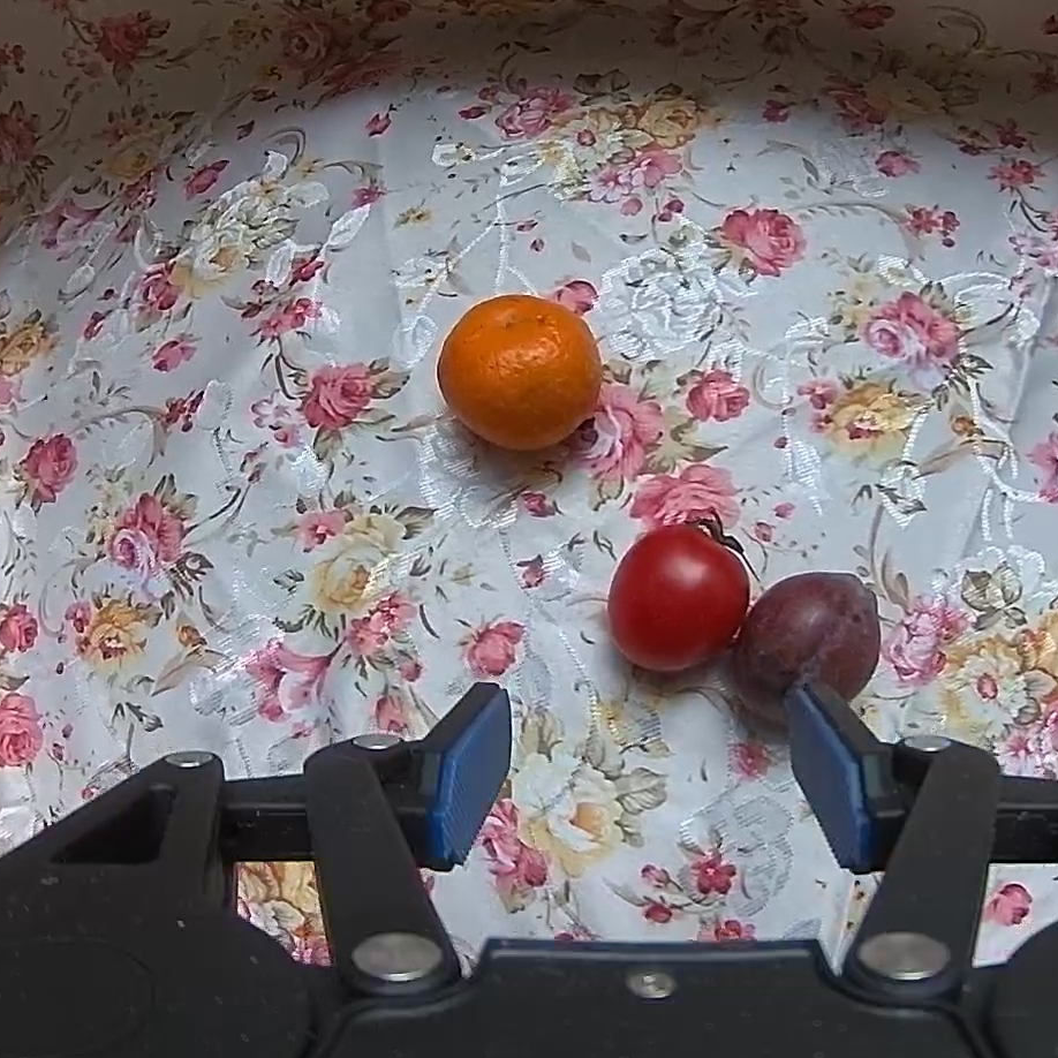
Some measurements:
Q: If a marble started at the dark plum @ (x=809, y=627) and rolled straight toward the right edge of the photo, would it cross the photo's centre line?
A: No
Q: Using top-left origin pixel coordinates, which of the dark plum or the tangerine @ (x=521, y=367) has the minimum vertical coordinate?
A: The tangerine
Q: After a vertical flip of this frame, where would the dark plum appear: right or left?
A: Right
